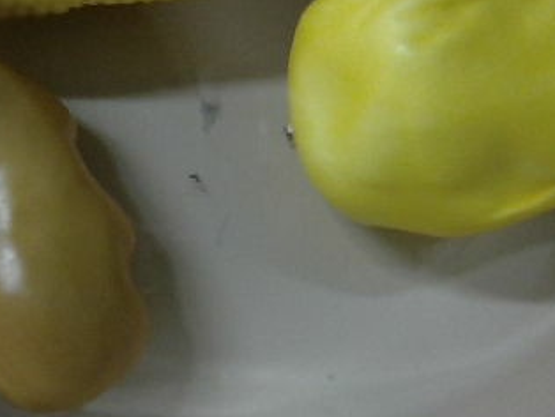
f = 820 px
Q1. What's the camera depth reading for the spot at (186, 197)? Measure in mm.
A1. 193 mm

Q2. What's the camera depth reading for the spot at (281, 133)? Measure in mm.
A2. 197 mm

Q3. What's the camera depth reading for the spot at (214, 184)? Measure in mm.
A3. 194 mm

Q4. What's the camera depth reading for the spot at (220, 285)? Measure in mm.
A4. 192 mm

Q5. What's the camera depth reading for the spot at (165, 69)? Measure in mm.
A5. 195 mm

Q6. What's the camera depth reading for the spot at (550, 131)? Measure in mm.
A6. 155 mm

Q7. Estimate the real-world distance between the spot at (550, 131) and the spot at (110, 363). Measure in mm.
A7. 93 mm

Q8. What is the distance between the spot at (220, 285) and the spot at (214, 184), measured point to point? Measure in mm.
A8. 24 mm

